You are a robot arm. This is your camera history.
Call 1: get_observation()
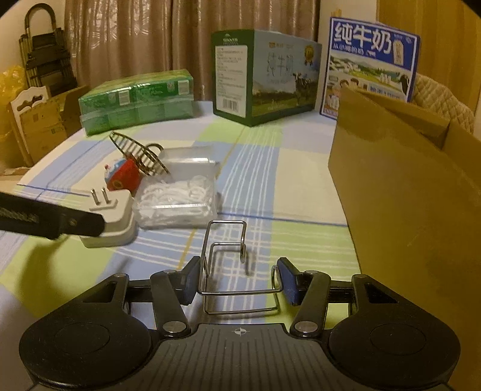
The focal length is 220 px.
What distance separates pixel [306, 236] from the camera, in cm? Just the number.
21.1
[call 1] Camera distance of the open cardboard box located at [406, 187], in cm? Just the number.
11.4
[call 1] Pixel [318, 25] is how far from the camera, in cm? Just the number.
90.2
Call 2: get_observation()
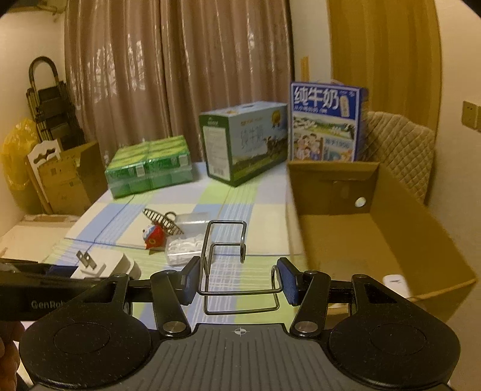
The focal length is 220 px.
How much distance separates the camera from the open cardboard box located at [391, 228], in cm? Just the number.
36.4
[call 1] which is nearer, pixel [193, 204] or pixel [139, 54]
pixel [193, 204]
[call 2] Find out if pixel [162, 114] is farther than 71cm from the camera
Yes.
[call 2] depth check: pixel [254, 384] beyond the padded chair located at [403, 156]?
No.
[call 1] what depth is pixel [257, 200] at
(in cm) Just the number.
25.2
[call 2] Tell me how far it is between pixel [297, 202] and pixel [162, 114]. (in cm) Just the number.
137.5
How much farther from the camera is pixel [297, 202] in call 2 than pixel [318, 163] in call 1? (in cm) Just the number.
14.4
